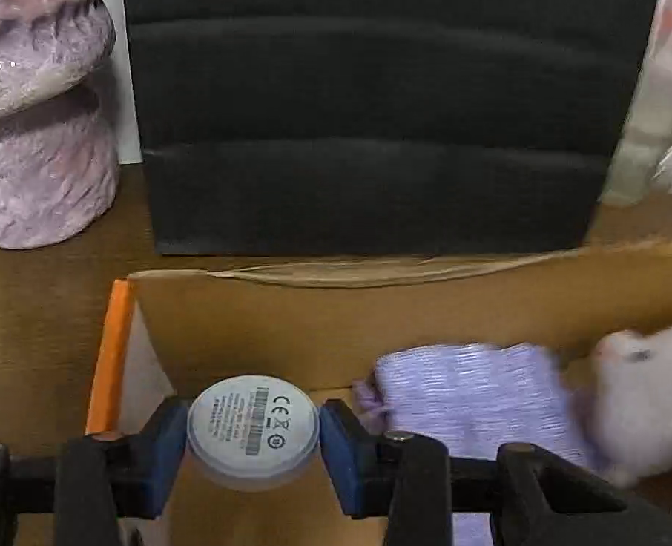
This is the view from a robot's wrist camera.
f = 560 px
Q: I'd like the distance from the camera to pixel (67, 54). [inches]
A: 9.0 inches
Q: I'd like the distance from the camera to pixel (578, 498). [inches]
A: 3.3 inches
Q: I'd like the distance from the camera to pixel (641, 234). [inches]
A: 13.4 inches
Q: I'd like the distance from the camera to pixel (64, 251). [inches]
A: 11.5 inches
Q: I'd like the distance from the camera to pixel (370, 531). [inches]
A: 7.3 inches
